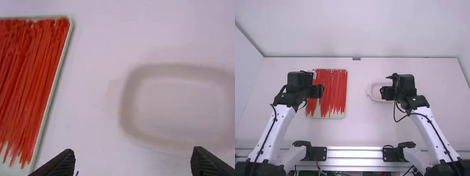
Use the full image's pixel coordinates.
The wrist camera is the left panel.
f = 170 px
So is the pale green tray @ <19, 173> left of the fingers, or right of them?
left
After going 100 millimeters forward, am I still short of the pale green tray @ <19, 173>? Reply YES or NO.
YES
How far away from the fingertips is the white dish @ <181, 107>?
around 213 millimeters
